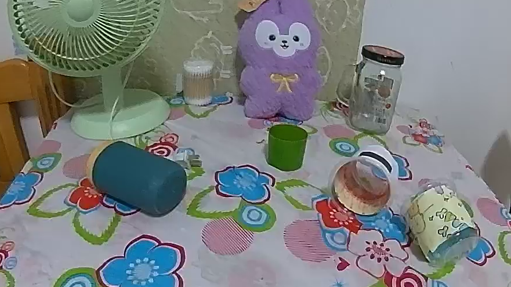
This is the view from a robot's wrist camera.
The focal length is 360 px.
which one's actually smaller, the purple plush rabbit or the small green cup?
(A) the small green cup
(B) the purple plush rabbit

A

On screen, must the purple plush rabbit move down or up to reach the small green cup?
(A) up
(B) down

B

